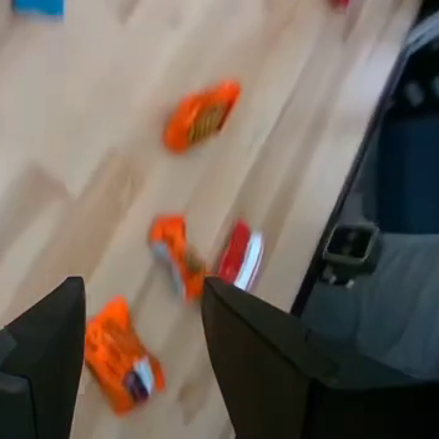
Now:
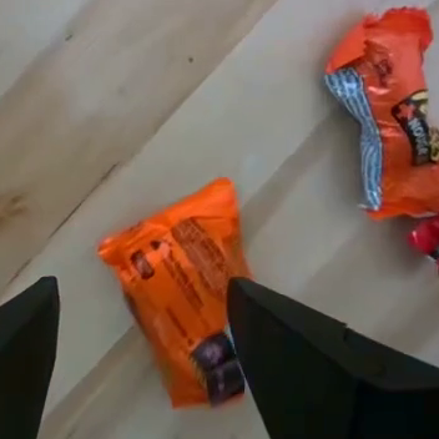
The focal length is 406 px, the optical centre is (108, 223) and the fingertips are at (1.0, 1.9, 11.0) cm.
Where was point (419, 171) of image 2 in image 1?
[195, 277]
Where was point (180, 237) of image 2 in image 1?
[105, 328]
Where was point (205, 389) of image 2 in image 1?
[131, 400]
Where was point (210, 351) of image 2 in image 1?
[129, 379]
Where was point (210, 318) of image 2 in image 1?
[125, 363]
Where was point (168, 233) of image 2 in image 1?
[100, 328]
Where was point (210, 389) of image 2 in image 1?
[134, 399]
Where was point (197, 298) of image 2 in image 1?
[118, 355]
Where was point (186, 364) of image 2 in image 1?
[121, 388]
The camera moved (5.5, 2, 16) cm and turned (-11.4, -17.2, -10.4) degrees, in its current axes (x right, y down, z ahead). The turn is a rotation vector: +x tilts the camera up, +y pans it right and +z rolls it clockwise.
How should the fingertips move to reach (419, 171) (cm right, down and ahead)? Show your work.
Same point in image 1: (195, 277)
Lens distortion: small
Without the rotation = (195, 277) rotated by (11.4, 17.2, 10.4) degrees = (328, 226)
Parallax in x = 328 - 419 = -91 px
Pixels from centre = 328 - 108 = 220 px
Depth = (focal length · move right - pixels from centre · move ahead) / parallax = (406 · 5.5 - 220 · 16) / (-91) = (2233 - 3520) / (-91) = -1287 / (-91) = 14.1 cm
Right of the camera ≈ 11.0 cm
Down from the camera ≈ -1.8 cm
Offset = (right, down, depth) - fingertips = (11.0, -1.8, 14.1) - (1.0, 1.9, 11.0) = (10.0, -3.7, 3.1) cm
Between the fingers? no
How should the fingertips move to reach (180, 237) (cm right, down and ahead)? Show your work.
Same point in image 1: (105, 328)
Lens distortion: small
Without the rotation = (105, 328) rotated by (11.4, 17.2, 10.4) degrees = (216, 256)
Parallax in x = 216 - 180 = 36 px
Pixels from centre = 216 - 108 = 108 px
Depth = (focal length · move right - pixels from centre · move ahead) / parallax = (406 · 5.5 - 108 · 16) / 36 = (2233 - 1728) / 36 = 505 / 36 = 14.0 cm
Right of the camera = (x - centre x) · depth / focal length = (180 - 108) · 14.0 / 406 = 2.5 cm
Down from the camera = (y - centre y) · depth / focal length = (237 - 223) · 14.0 / 406 = 0.5 cm
Offset = (right, down, depth) - fingertips = (2.5, 0.5, 14.0) - (1.0, 1.9, 11.0) = (1.5, -1.4, 3.0) cm
Between the fingers? no
